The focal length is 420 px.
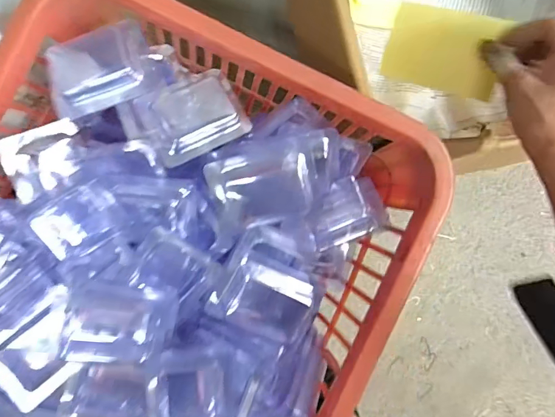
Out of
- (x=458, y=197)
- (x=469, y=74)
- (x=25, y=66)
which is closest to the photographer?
(x=25, y=66)

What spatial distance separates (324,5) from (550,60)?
215 millimetres

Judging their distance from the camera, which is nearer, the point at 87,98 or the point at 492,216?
the point at 87,98

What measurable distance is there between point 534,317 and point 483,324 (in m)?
0.516

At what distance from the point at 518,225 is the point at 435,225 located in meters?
0.544

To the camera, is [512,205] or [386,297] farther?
[512,205]

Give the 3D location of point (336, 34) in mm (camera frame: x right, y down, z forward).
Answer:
(60, -180, 425)

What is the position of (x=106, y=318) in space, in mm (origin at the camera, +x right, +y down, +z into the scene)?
(-145, 92, 359)

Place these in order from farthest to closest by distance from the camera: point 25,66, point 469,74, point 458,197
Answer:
point 458,197 → point 469,74 → point 25,66

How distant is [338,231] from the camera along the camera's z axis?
40.5cm

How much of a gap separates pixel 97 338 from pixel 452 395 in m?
0.695

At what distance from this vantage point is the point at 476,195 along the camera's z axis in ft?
2.583

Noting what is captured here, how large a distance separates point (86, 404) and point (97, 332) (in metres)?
0.062

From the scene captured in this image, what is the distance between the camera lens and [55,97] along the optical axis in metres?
0.329

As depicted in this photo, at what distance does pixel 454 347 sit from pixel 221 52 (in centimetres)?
70.3

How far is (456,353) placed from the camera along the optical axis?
805 mm

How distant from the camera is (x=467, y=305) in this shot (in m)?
0.807

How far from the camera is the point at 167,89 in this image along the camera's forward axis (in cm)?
36.2

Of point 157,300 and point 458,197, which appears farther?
point 458,197

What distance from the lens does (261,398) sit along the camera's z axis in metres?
0.378

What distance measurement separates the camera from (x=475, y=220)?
31.17 inches

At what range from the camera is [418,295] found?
782mm

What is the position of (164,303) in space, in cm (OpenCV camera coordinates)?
(-9.7, 8.0, 36.2)
